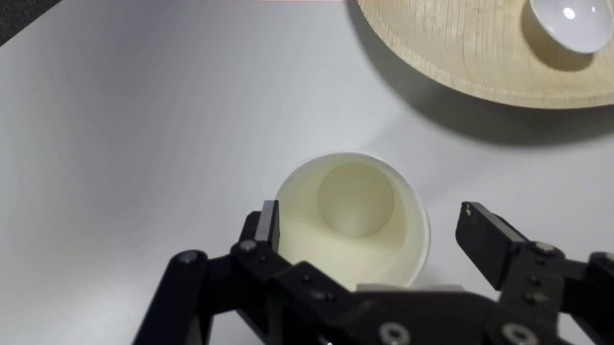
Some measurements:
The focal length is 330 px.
shallower of the point at (293, 275) and the point at (590, 120): the point at (293, 275)
shallower of the point at (99, 255) and the point at (328, 200): the point at (328, 200)
the point at (48, 30) depth value: 11 inches
distance the point at (590, 120) to the point at (293, 275): 9 inches
the point at (149, 144) observed depth: 11 inches
distance from the point at (99, 255) to the point at (48, 30): 8 inches
point-to-point distance the point at (234, 210)–the point at (328, 200): 3 inches
